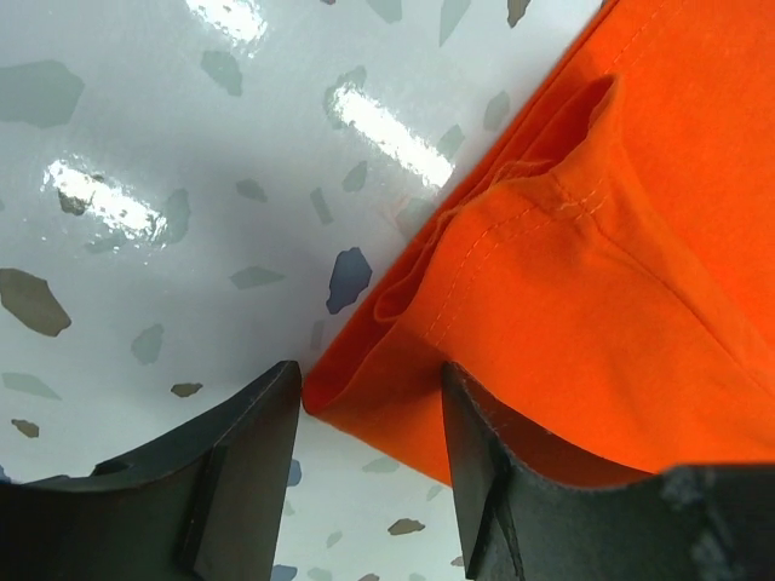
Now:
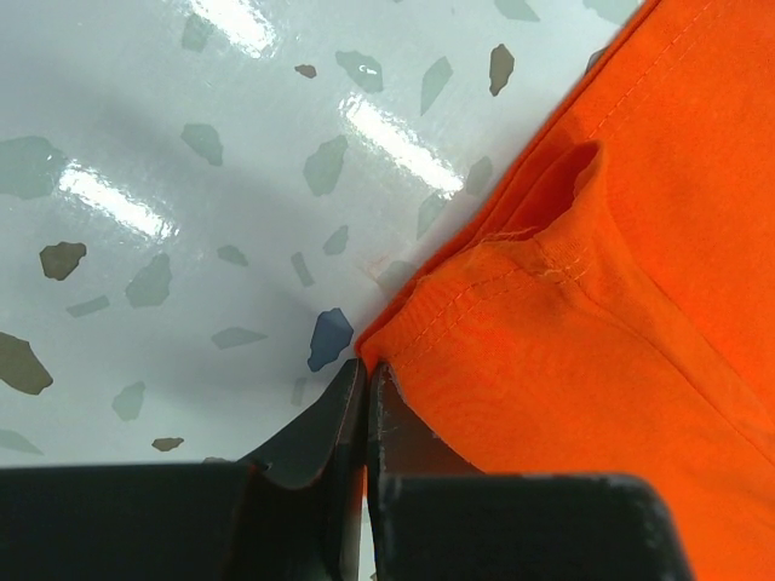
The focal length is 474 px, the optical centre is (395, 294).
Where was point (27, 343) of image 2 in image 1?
[45, 282]
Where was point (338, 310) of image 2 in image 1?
[357, 249]
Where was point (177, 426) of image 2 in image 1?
[195, 371]
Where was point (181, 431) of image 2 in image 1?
[199, 376]
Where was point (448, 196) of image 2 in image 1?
[466, 132]
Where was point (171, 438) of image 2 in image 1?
[190, 384]
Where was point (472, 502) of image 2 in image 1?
on the gripper
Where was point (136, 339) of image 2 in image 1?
[154, 278]
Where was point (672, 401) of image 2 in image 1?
[685, 345]
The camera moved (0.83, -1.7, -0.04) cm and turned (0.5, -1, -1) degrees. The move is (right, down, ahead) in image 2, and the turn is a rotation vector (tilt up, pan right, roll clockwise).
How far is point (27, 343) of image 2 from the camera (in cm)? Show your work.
Match in image 1: (45, 282)
Lens distortion: small
Without the rotation = (45, 282) rotated by (-0.5, 1, 1) degrees = (58, 280)
Disparity in y = 280 − 343 = -63 px
Pixels from centre = 280 − 294 = -14 px
Depth = (focal length × move down − pixels from centre × move ahead) / disparity = (474 × (-1.7) − (-14) × (-0.04)) / (-63) = (-805.8 − 0.56) / (-63) = -806.36 / (-63) = 12.8 cm
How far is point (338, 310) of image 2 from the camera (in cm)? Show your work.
Match in image 1: (357, 249)
Lens distortion: small
Without the rotation = (357, 249) rotated by (-0.5, 1, 1) degrees = (366, 253)
Disparity in y = 253 − 310 = -57 px
Pixels from centre = 253 − 294 = -41 px
Depth = (focal length × move down − pixels from centre × move ahead) / disparity = (474 × (-1.7) − (-41) × (-0.04)) / (-57) = (-805.8 − 1.64) / (-57) = -807.44 / (-57) = 14.2 cm
